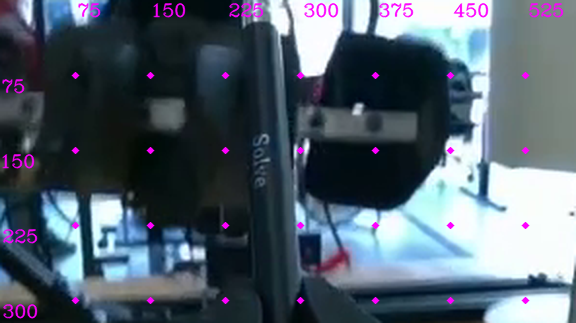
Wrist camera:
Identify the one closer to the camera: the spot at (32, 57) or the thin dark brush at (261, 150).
thin dark brush at (261, 150)
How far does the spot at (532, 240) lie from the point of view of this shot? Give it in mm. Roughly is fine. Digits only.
3676
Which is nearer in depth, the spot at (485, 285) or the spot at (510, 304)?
spot at (510, 304)
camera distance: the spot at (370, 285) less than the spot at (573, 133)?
No.
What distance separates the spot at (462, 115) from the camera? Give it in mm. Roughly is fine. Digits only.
231
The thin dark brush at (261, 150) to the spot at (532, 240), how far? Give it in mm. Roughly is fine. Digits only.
3844
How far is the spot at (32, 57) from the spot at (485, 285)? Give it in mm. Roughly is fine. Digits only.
559
